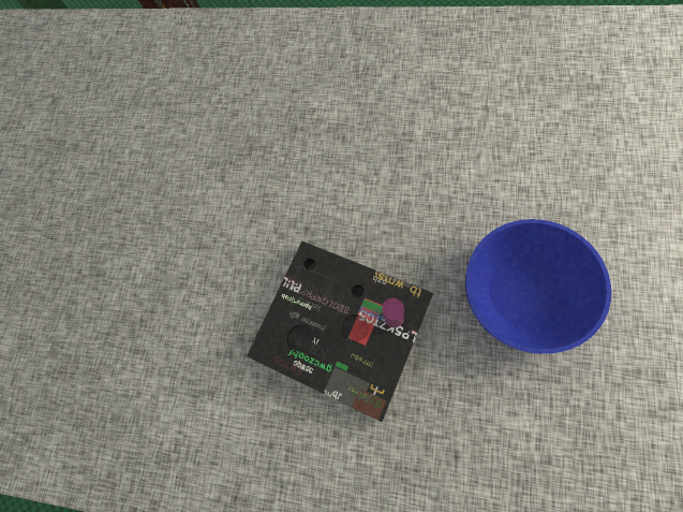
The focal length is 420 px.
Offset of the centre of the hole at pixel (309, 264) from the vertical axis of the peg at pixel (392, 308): 0.096 metres
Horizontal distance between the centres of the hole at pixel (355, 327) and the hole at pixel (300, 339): 0.052 metres
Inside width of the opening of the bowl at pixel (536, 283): 0.108 metres
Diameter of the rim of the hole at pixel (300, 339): 0.026 metres
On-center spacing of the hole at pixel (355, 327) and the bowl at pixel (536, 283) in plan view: 0.159 metres
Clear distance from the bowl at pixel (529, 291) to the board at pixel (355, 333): 0.029 metres
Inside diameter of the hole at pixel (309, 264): 0.012 metres
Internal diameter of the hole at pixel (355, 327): 0.025 metres
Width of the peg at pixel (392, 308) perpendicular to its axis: 0.017 metres
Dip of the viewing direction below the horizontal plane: 72°
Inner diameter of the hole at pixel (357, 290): 0.012 metres
